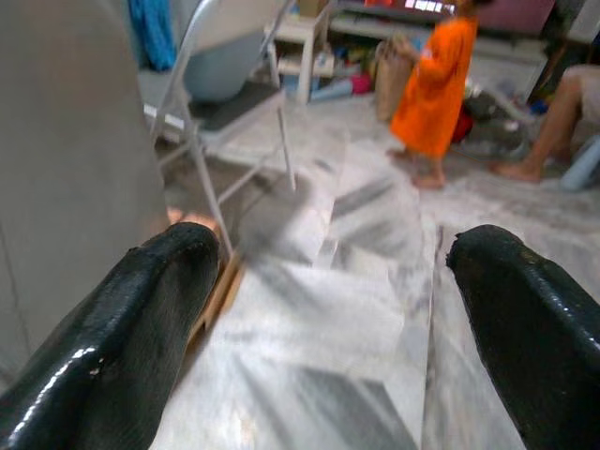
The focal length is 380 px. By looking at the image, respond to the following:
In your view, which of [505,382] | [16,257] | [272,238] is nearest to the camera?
[505,382]

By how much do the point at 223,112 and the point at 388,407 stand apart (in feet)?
2.721

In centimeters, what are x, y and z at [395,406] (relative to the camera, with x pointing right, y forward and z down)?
(22.1, 87.4, 42.9)

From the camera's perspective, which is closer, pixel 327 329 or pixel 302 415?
pixel 302 415

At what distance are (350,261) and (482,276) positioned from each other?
1113 mm

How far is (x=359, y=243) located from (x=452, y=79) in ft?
2.048

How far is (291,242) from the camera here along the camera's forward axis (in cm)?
122.9

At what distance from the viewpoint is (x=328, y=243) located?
4.066 feet

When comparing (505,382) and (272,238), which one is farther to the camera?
(272,238)

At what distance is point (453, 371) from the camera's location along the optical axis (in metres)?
0.945

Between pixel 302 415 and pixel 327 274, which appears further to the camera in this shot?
pixel 327 274

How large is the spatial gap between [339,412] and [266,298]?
0.348m

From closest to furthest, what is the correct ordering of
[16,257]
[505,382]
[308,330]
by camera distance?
[505,382]
[16,257]
[308,330]

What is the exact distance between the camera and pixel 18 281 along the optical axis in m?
0.482

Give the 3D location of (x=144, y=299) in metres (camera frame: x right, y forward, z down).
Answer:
(-0.027, 0.065, 0.014)

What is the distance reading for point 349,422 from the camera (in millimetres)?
842

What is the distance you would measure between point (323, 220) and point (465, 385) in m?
0.651

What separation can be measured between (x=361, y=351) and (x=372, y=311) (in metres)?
0.129

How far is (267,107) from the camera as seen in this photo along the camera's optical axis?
1.109m

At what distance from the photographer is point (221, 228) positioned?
1.073 m

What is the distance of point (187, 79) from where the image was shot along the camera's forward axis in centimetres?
88.8

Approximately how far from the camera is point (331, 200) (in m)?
1.405

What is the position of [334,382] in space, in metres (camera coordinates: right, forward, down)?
(0.082, 0.901, 0.386)
